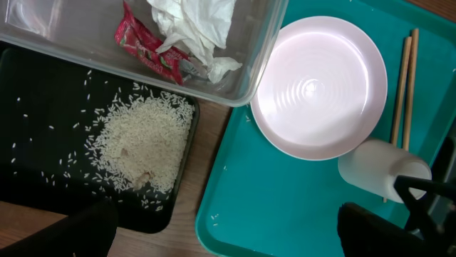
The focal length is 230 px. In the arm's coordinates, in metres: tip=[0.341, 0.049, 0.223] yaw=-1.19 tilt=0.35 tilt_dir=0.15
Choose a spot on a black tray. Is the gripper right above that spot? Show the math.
Black tray: pixel (43, 79)
Where the gripper would land: (214, 134)
Offset right in the image: about -0.219 m
Offset up in the image: about 0.070 m
Image right, in the arm's axes = (cos(yaw), sin(yaw)) = (cos(-1.19), sin(-1.19)) = (0.372, -0.928)
Image up, in the arm's axes = (-sin(yaw), cos(yaw)) = (0.928, 0.372)
Move = offset right * image right + offset up * image up = -0.219 * (0.372, -0.928) + 0.070 * (0.928, 0.372) = (-0.017, 0.229) m
Target = tip + move = (0.341, 0.049) + (-0.017, 0.229) = (0.324, 0.278) m
Distance to move = sqrt((-0.017)^2 + 0.229^2) = 0.230 m
Lined up (within 0.02 m)? 0.230 >= 0.02, so no
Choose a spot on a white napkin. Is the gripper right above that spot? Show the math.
White napkin: pixel (194, 21)
Where the gripper would land: (214, 134)
Offset right in the image: about -0.024 m
Offset up in the image: about 0.131 m
Image right, in the arm's axes = (cos(yaw), sin(yaw)) = (cos(-1.19), sin(-1.19)) = (0.372, -0.928)
Image up, in the arm's axes = (-sin(yaw), cos(yaw)) = (0.928, 0.372)
Move = offset right * image right + offset up * image up = -0.024 * (0.372, -0.928) + 0.131 * (0.928, 0.372) = (0.113, 0.071) m
Target = tip + move = (0.341, 0.049) + (0.113, 0.071) = (0.454, 0.120) m
Distance to move = sqrt(0.113^2 + 0.071^2) = 0.133 m
Lined up (within 0.02 m)? 0.133 >= 0.02, so no
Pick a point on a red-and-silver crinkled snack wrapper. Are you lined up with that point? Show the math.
Red-and-silver crinkled snack wrapper: pixel (135, 38)
Where the gripper would land: (214, 134)
Offset right in the image: about -0.087 m
Offset up in the image: about 0.111 m
Image right, in the arm's axes = (cos(yaw), sin(yaw)) = (cos(-1.19), sin(-1.19)) = (0.372, -0.928)
Image up, in the arm's axes = (-sin(yaw), cos(yaw)) = (0.928, 0.372)
Move = offset right * image right + offset up * image up = -0.087 * (0.372, -0.928) + 0.111 * (0.928, 0.372) = (0.071, 0.122) m
Target = tip + move = (0.341, 0.049) + (0.071, 0.122) = (0.412, 0.171) m
Distance to move = sqrt(0.071^2 + 0.122^2) = 0.141 m
Lined up (within 0.02 m)? 0.141 >= 0.02, so no
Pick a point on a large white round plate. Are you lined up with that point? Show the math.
Large white round plate: pixel (318, 100)
Where the gripper would land: (214, 134)
Offset right in the image: about 0.145 m
Offset up in the image: about 0.050 m
Image right, in the arm's axes = (cos(yaw), sin(yaw)) = (cos(-1.19), sin(-1.19)) = (0.372, -0.928)
Image up, in the arm's axes = (-sin(yaw), cos(yaw)) = (0.928, 0.372)
Move = offset right * image right + offset up * image up = 0.145 * (0.372, -0.928) + 0.050 * (0.928, 0.372) = (0.100, -0.116) m
Target = tip + move = (0.341, 0.049) + (0.100, -0.116) = (0.441, -0.067) m
Distance to move = sqrt(0.100^2 + (-0.116)^2) = 0.153 m
Lined up (within 0.02 m)? 0.153 >= 0.02, so no
